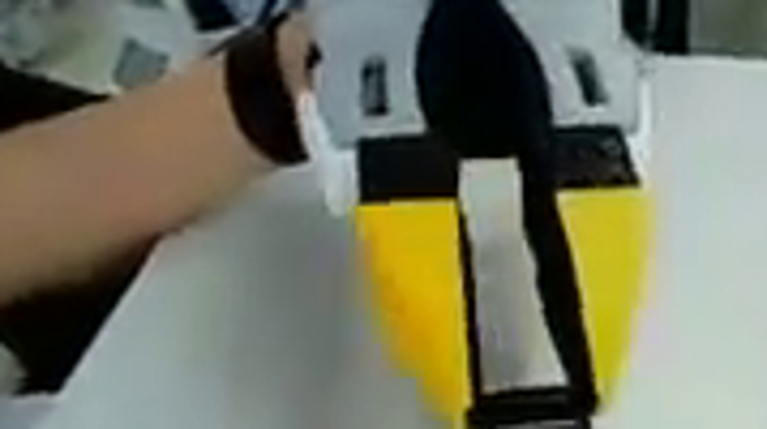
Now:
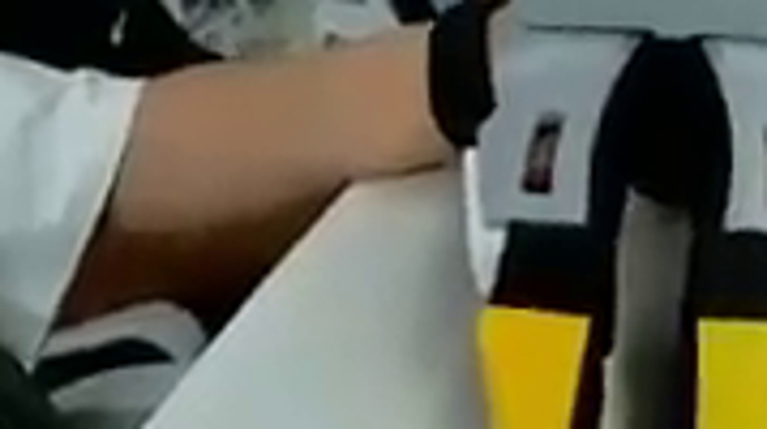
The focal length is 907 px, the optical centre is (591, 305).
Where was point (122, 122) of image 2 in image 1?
out of view
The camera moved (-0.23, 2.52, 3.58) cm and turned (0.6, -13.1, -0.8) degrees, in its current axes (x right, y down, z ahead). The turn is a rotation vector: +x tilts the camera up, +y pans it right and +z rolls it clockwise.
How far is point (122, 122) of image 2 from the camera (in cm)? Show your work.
Match in image 1: out of view, so can't triangulate
Depth ≈ 36.7 cm
